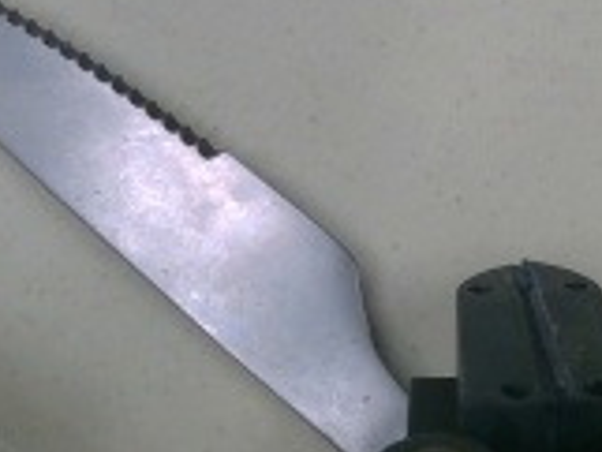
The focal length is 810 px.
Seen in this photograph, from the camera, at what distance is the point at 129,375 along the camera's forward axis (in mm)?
121

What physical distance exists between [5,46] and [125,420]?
57mm

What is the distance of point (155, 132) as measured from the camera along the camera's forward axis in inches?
4.48

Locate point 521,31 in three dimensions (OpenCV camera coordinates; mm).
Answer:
(32, -29, 118)

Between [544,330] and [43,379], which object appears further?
[43,379]

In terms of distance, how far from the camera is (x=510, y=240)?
113 mm

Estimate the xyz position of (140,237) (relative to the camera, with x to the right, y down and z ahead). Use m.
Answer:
(-0.022, 0.002, 0.120)

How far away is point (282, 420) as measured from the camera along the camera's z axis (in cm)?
11.6

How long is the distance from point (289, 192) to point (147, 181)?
0.020 m

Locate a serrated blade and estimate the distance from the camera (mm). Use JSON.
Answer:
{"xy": [129, 184], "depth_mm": 117}

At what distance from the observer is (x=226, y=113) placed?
12.5 centimetres

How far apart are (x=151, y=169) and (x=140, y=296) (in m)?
0.022

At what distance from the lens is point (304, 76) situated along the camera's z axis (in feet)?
0.406

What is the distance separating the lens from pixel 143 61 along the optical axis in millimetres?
130

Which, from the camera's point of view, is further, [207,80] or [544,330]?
[207,80]

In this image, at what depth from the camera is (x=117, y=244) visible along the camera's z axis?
0.399 feet
